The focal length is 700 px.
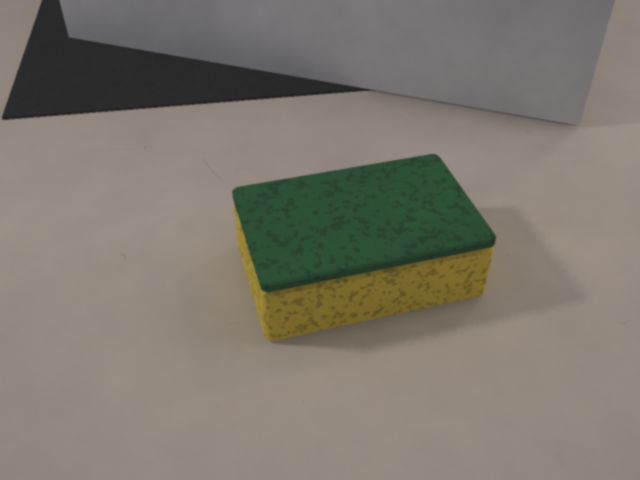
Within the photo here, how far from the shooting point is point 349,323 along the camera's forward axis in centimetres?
34.0

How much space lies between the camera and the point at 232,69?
53.0cm

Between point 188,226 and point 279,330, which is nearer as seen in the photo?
point 279,330

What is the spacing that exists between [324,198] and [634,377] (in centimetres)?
16.6

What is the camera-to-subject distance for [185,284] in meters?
0.364

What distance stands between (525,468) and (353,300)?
103 millimetres

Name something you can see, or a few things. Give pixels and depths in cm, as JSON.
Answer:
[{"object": "sponge", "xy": [359, 244], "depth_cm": 32.7}]

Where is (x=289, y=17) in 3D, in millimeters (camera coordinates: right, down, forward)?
(-21, -156, 493)

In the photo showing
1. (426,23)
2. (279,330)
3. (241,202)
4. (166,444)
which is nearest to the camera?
(166,444)

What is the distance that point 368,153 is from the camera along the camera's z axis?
1.481ft

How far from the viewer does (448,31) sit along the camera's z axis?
46.1cm

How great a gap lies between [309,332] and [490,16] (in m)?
0.243

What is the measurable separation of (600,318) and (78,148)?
329 millimetres

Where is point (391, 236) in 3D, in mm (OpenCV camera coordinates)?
(34, -2, 331)

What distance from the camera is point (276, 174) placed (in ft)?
1.426

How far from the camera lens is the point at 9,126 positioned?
1.562ft

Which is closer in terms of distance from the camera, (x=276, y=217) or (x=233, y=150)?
(x=276, y=217)

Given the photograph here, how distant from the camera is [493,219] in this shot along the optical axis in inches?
15.83
